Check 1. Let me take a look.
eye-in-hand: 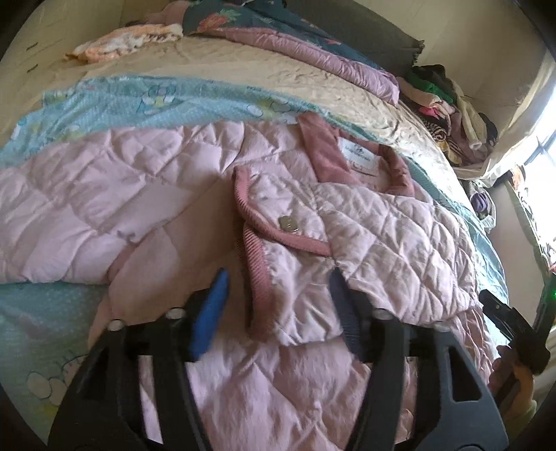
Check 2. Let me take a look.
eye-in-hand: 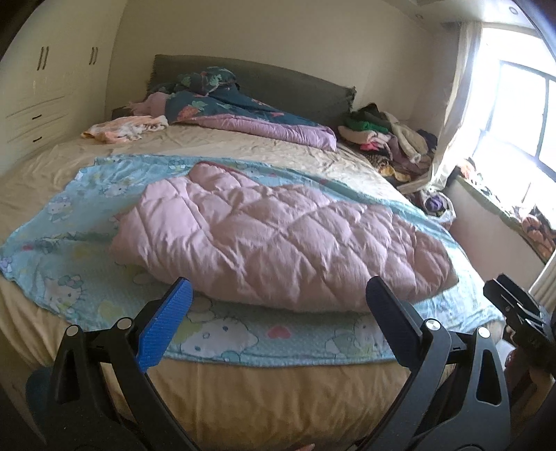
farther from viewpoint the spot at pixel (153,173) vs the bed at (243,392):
The spot at pixel (153,173)
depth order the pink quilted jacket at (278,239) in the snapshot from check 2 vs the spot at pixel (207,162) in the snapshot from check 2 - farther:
The spot at pixel (207,162) in the snapshot from check 2
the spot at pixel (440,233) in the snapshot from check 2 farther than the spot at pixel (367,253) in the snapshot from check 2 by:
0.376 m
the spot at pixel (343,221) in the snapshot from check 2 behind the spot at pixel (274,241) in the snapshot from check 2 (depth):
0.079 m
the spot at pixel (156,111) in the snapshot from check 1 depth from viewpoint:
0.249 m
